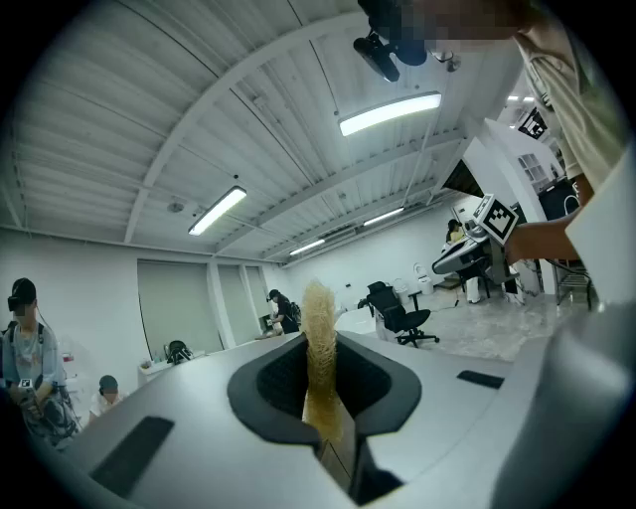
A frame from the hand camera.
- between the spot at column 184, row 270 and the spot at column 281, row 175 which is further from camera
- The spot at column 184, row 270.
- how far the spot at column 281, row 175 from the spot at column 189, row 344
Give it in cm.
- 338 cm.
- Is the spot at column 189, row 344 more in the foreground than the spot at column 256, row 174? Return a boolean.
- False
- Please compute the straight-line distance between the spot at column 388, row 134 and the spot at column 184, row 270. Give it in cm.
- 438 cm.
